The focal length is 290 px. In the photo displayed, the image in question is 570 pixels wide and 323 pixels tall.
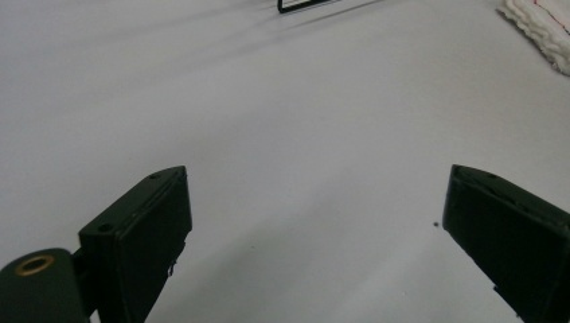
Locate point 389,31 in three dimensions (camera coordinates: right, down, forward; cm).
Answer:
(9.6, -11.9, 26.6)

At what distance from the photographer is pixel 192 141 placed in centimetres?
16.3

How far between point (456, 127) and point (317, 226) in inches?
4.99

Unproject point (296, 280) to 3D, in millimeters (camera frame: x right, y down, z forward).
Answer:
(5, 51, 124)

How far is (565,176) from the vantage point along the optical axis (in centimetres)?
17.7

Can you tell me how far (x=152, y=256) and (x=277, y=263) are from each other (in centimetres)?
6.8

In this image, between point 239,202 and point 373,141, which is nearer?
point 239,202

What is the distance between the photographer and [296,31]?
0.25 metres

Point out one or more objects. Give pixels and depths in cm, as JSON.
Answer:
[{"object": "cloth", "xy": [545, 27], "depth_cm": 30.0}]

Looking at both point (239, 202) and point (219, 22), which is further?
point (219, 22)

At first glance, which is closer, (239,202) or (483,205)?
(483,205)

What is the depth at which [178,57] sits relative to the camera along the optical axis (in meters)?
0.21

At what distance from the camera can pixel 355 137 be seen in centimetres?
17.9

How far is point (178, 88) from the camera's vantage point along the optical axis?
18.9 cm

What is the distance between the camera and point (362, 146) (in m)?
0.17

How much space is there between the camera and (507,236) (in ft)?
0.23

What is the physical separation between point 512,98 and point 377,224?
0.17 meters

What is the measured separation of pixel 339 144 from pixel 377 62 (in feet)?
0.33
